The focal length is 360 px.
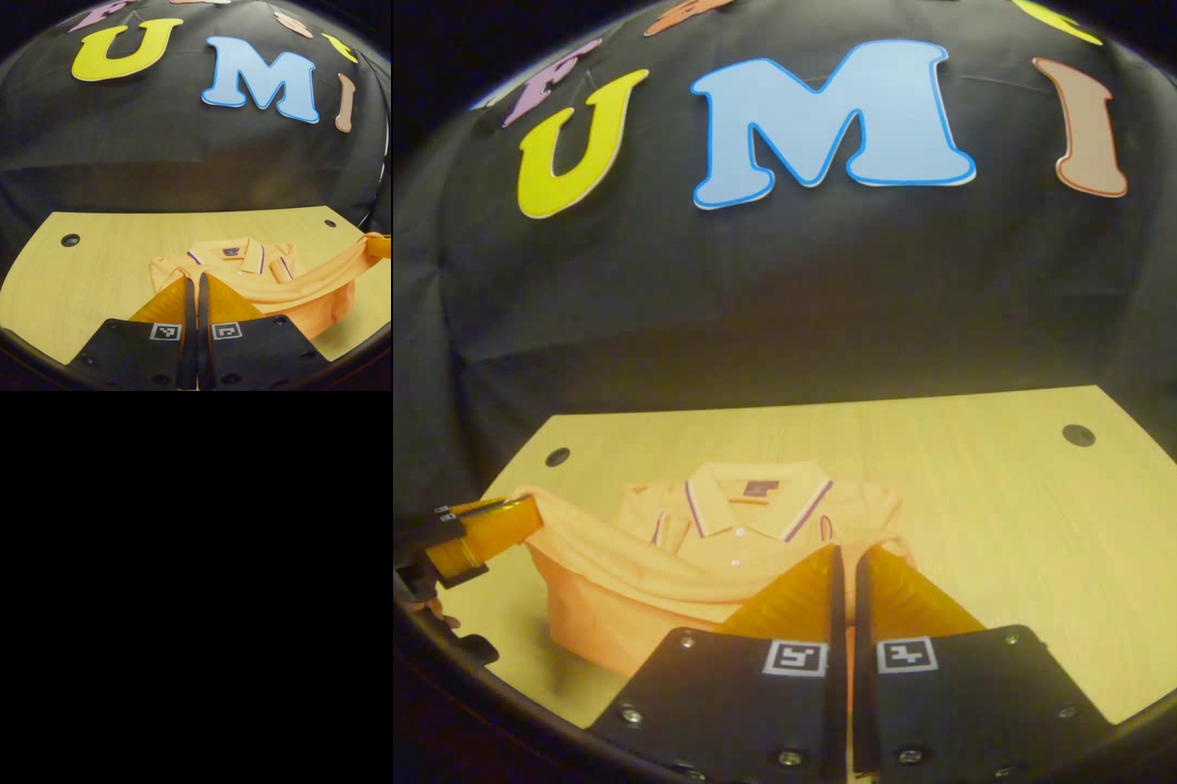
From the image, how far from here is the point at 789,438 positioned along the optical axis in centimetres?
49.5

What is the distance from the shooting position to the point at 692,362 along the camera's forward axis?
537 mm

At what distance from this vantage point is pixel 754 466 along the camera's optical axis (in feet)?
1.429

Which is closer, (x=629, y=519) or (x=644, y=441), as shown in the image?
(x=629, y=519)

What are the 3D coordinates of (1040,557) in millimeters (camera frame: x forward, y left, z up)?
(235, -242, -188)

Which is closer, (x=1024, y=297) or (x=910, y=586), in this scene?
(x=910, y=586)

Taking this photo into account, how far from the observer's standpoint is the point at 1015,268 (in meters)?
0.361

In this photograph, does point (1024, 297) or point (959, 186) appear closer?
point (959, 186)

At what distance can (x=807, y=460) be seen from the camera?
17.60 inches

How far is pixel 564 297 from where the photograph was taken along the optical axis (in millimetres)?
496

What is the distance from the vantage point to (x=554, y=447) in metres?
0.558

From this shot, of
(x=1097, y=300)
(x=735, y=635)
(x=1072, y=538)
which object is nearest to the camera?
(x=735, y=635)

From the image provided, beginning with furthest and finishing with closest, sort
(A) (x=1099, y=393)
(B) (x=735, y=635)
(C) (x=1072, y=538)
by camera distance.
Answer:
(A) (x=1099, y=393), (C) (x=1072, y=538), (B) (x=735, y=635)

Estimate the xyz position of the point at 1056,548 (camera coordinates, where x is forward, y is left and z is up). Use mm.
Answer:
(237, -266, -182)

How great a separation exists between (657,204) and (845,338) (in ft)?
1.145

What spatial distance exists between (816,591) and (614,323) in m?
0.542

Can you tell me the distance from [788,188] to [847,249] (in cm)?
11.7

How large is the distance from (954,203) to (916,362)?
0.875 feet

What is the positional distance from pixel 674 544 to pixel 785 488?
151 millimetres

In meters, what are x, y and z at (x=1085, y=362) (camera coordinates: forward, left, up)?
(0.425, -0.503, 0.062)

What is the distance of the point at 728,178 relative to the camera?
35.6 centimetres

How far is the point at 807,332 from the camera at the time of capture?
1.565 ft

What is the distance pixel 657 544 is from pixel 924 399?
1.472 feet
